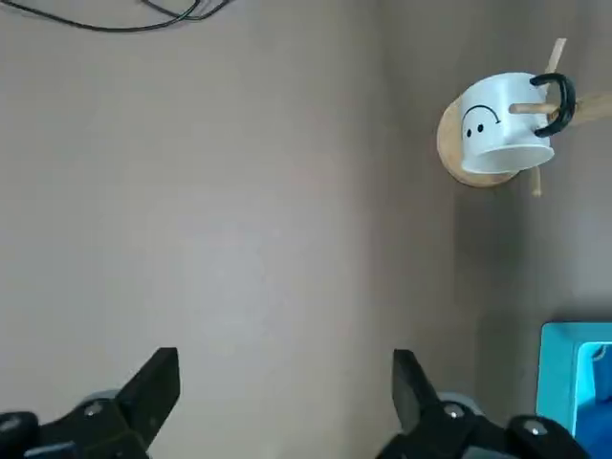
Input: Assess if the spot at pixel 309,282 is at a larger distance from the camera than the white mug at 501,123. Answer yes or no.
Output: yes
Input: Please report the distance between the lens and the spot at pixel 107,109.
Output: approx. 58.7 centimeters
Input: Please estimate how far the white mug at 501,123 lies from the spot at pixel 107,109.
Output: approx. 56.6 centimeters
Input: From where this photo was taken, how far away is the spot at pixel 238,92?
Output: approx. 58.3 centimeters
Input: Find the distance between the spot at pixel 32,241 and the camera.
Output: approx. 61.4 centimeters
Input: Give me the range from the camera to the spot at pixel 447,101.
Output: approx. 58.1 centimeters
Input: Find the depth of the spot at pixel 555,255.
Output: approx. 61.0 centimeters
